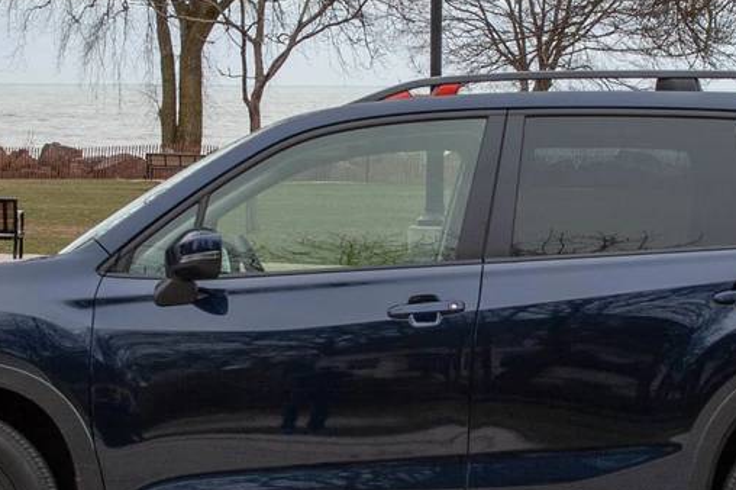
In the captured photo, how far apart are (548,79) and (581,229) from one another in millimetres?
649

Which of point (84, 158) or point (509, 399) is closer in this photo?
point (509, 399)

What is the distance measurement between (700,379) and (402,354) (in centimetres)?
99

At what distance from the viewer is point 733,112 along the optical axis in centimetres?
662

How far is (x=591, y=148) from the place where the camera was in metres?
6.56

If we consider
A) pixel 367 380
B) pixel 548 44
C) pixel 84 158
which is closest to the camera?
pixel 367 380

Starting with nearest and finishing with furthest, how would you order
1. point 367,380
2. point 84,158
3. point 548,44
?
point 367,380 → point 548,44 → point 84,158

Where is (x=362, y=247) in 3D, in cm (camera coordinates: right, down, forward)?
(-2, 1, 645)

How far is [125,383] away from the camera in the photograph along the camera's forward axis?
20.5 feet

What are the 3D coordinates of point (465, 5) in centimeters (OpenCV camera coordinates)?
(185, -452, 3599)

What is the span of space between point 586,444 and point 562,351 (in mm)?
319

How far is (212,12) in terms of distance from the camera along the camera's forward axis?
150 feet

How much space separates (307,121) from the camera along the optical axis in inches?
260

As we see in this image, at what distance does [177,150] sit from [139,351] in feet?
155

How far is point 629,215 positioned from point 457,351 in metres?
0.78

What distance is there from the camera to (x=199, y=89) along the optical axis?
5183cm

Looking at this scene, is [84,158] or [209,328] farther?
[84,158]

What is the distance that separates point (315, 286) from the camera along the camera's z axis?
6.35m

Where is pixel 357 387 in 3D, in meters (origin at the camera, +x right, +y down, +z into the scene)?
(-0.04, 0.47, 6.24)

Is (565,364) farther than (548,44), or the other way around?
(548,44)

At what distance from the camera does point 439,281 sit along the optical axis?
6.34 m

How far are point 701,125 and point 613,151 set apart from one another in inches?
13.1

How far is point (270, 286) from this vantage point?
6358 millimetres
